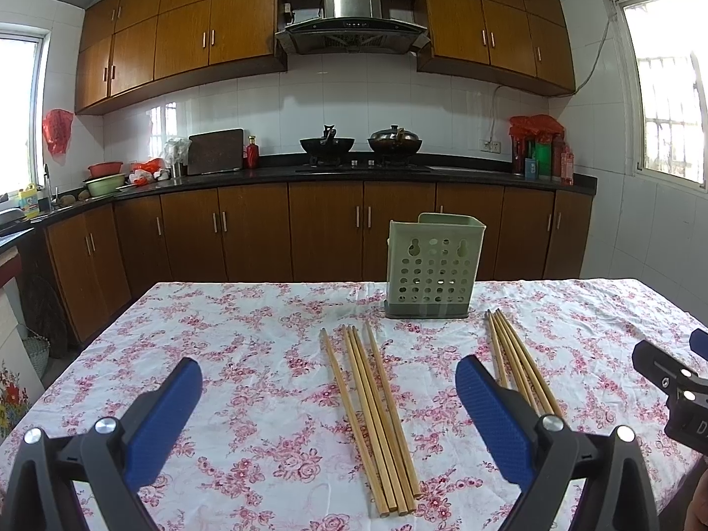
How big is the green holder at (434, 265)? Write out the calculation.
Real size ≈ 14.5 cm
Opposite edges: (431, 318), (438, 213)
Size in the image = sqrt((438 - 431)^2 + (318 - 213)^2) = 105 px
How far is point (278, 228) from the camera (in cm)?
145.7
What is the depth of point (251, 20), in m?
1.191
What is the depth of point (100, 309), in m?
1.321
